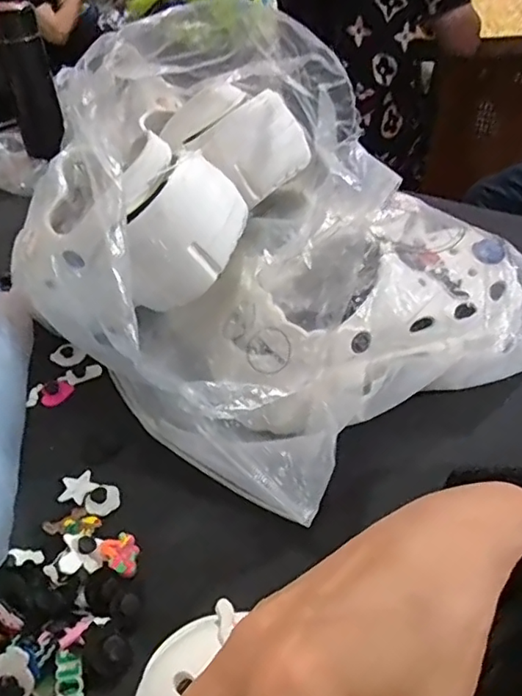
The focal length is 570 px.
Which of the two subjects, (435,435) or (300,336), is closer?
(300,336)

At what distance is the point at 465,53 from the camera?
1.47 metres

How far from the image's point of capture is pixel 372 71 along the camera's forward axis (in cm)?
132.5

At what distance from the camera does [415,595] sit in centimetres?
17.1

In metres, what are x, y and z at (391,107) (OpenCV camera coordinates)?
(0.315, -0.579, 1.413)

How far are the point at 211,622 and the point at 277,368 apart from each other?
16.5 cm

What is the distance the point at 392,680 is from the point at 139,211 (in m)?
0.29

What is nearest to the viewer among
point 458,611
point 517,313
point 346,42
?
point 458,611

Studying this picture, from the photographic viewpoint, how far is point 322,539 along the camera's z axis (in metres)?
0.35

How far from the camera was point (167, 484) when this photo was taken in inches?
15.01

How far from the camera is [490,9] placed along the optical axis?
1783mm

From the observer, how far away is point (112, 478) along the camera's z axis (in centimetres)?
39.3

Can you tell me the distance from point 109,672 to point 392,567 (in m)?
0.19

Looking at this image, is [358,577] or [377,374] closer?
[358,577]

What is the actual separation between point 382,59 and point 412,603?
53.38 inches

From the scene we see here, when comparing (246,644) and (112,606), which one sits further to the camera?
(112,606)

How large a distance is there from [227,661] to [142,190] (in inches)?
11.04

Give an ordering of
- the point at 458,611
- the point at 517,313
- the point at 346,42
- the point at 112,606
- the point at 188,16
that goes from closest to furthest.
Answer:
the point at 458,611
the point at 112,606
the point at 188,16
the point at 517,313
the point at 346,42

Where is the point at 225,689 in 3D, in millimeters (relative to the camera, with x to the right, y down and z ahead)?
(-11, 105, 170)

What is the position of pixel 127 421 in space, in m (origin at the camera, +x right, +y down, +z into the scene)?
(-0.102, 0.056, 0.427)

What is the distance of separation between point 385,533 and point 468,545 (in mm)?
27

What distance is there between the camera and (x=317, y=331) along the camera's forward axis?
1.196 feet

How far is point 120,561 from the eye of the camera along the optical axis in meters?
0.34
